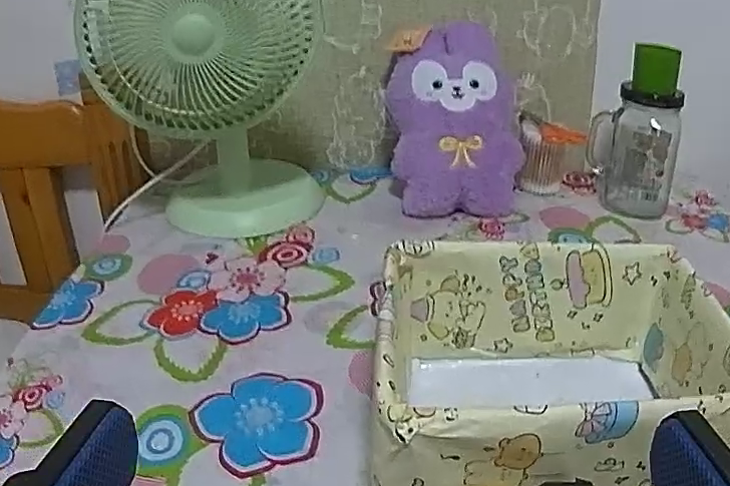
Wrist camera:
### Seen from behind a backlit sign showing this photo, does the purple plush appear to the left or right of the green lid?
right

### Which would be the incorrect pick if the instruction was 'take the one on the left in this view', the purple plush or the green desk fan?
the purple plush

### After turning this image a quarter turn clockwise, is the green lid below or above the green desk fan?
below

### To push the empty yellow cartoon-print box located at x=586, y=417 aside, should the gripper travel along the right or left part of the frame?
right

